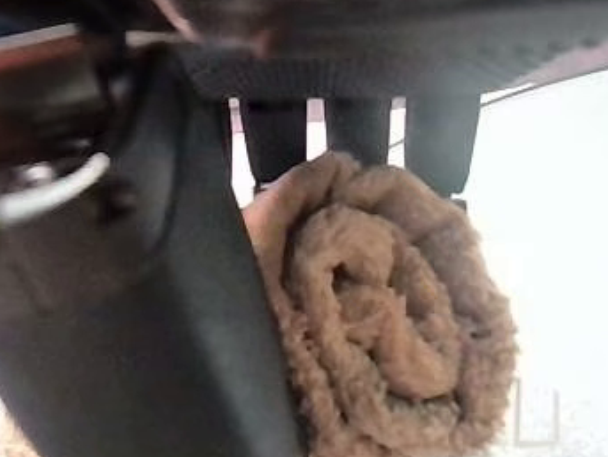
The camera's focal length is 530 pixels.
[INFO] point <553, 227> depth (from camera) (meters): 0.735
[INFO] point <405, 75> z distance from camera (meters): 0.070
[INFO] depth difference (point <562, 261> farther than point <137, 273>) (meters): 0.621
[INFO] point <202, 156> camera range (meters): 0.069
[INFO] point <545, 46> camera depth (meters): 0.064
[INFO] range point <562, 261> to point <202, 156> (meters): 0.703
[INFO] estimated depth of point <34, 257> (meters): 0.056
